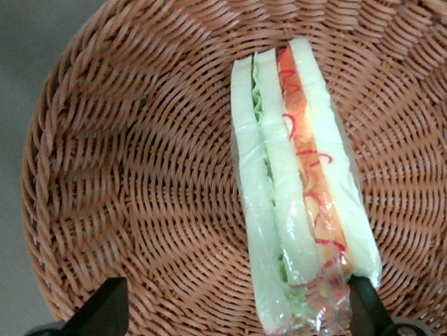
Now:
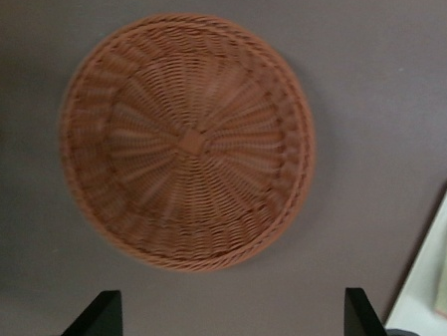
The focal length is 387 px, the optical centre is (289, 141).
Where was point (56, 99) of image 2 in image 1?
[58, 25]
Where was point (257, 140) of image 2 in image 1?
[401, 226]
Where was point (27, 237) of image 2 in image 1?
out of view
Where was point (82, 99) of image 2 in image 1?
[117, 44]
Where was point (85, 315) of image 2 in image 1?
on the gripper
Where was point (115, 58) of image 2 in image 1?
out of view
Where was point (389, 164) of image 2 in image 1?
out of view
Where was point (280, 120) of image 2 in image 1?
out of view
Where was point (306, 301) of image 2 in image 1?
out of view
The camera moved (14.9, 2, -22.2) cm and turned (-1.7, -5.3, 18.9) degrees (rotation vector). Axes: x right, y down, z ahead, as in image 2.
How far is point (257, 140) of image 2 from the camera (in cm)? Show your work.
Match in image 1: (401, 226)
Lens distortion: small
Without the rotation = (401, 226) rotated by (1.7, 5.3, -18.9) degrees = (460, 169)
Parallax in x = 460 - 257 = 203 px
Pixels from centre = 460 - 289 = 171 px
Depth = (focal length * move right - pixels from centre * move ahead) / parallax = (387 * 14.9 - 171 * (-22.2)) / 203 = (5766.3 - (-3796.2)) / 203 = 9562.5 / 203 = 47.1 cm
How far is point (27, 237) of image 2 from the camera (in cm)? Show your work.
Match in image 1: out of view, so can't triangulate
Depth by eye ≈ 51.0 cm
